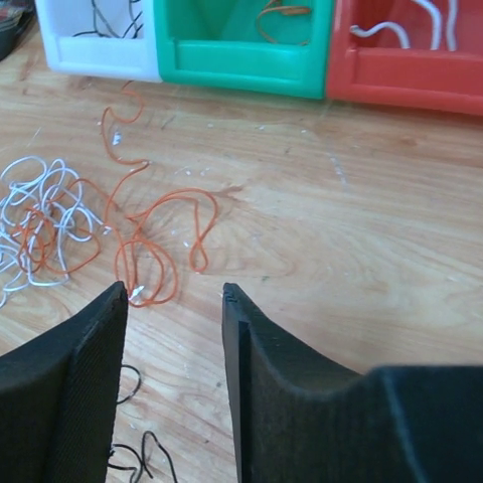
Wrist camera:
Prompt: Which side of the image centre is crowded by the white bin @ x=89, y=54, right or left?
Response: Left.

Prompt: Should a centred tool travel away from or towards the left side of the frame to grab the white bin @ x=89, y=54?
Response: Towards.

